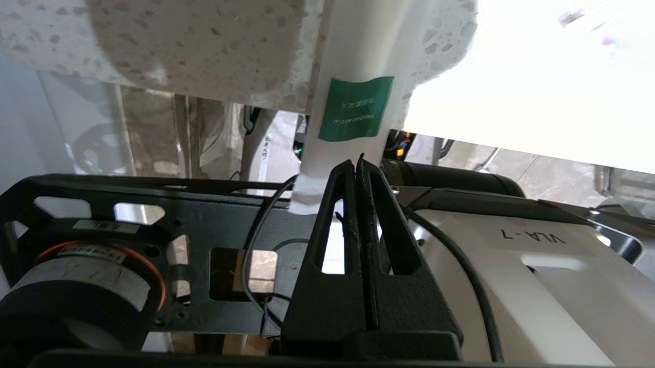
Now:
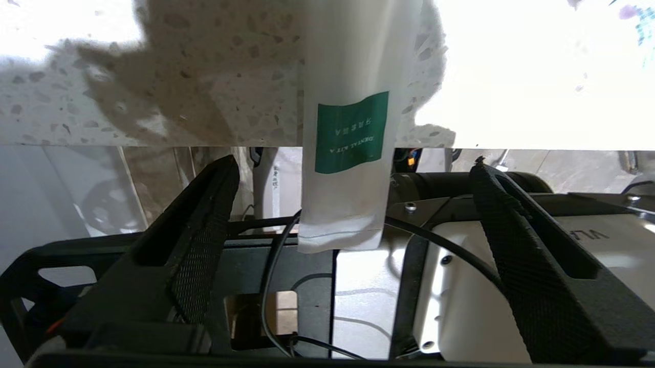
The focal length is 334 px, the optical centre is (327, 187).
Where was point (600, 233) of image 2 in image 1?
[558, 238]
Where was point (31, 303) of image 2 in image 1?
[25, 228]
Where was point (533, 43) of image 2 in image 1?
[525, 55]
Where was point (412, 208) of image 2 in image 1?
[395, 192]
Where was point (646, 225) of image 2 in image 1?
[598, 236]
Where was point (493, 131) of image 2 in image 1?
[478, 127]
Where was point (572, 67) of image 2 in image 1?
[554, 81]
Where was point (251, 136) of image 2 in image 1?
[265, 98]
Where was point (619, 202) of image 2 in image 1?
[581, 214]
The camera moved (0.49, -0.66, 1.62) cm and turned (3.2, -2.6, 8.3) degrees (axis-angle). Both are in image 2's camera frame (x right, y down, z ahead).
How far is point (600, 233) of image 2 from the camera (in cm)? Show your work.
Same point in image 1: (558, 238)
Lens distortion: small
Without the rotation = (558, 238) rotated by (-3.2, 2.6, -8.3) degrees = (590, 223)
Parallax in x = 590 - 600 = -10 px
Pixels from centre = 590 - 327 = 263 px
Depth = (focal length × move right - pixels from centre × move ahead) / parallax = (334 × 0.49 - 263 × 1.62) / (-10) = (163.66 - 426.06) / (-10) = -262.4 / (-10) = 26.2 cm
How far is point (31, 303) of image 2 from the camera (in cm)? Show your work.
Same point in image 1: (25, 228)
Lens distortion: small
Without the rotation = (25, 228) rotated by (-3.2, 2.6, -8.3) degrees = (58, 286)
Parallax in x = 58 - 31 = 27 px
Pixels from centre = 58 - 327 = -269 px
Depth = (focal length × move right - pixels from centre × move ahead) / parallax = (334 × 0.49 - (-269) × 1.62) / 27 = (163.66 - (-435.78)) / 27 = 599.44 / 27 = 22.2 cm
